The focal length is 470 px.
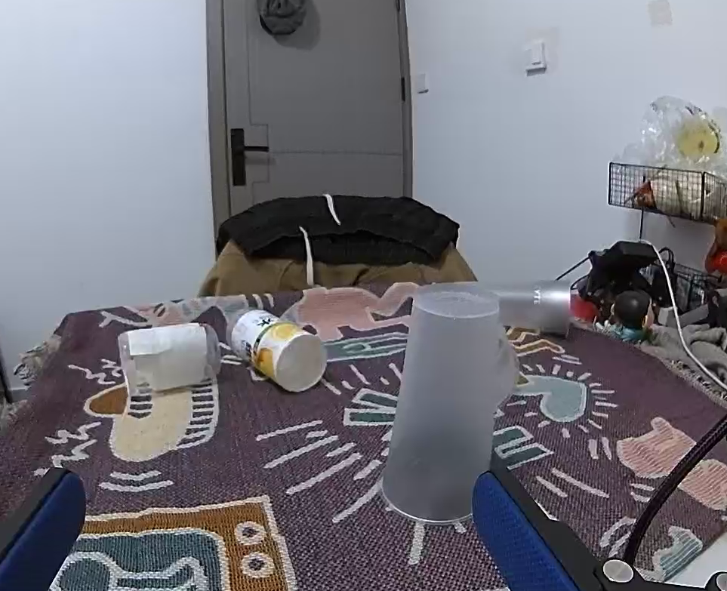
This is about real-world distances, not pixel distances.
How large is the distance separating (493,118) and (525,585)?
5.384 ft

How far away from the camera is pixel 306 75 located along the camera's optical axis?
1.81 meters

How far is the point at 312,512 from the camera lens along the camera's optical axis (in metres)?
0.30

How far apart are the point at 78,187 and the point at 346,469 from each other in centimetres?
174.6

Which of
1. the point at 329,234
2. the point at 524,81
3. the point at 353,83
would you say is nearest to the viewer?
the point at 329,234

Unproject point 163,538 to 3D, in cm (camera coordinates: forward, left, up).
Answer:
(25.4, 12.7, -16.0)

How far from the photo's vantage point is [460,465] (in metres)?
0.29

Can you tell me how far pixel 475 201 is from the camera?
1.68 m

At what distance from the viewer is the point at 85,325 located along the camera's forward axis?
1.854ft

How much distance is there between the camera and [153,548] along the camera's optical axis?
0.24 metres

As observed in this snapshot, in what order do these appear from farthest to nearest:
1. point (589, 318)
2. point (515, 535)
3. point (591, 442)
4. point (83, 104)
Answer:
point (83, 104), point (589, 318), point (591, 442), point (515, 535)

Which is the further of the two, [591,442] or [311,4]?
[311,4]

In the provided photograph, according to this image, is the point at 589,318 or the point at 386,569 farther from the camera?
the point at 589,318

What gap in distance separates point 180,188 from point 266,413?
156.1 centimetres

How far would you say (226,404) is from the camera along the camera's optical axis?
0.44 m

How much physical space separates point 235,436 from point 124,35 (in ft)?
5.94

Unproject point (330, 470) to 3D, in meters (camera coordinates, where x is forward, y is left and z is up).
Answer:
(0.349, 0.023, -0.138)

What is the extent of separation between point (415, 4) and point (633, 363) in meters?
1.87

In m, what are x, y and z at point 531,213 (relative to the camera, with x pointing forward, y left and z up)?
(1.414, -0.543, 0.263)

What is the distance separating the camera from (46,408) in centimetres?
35.5

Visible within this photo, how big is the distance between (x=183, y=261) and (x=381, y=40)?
133.4cm

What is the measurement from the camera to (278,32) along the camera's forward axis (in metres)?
1.68

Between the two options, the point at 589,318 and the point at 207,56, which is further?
the point at 207,56
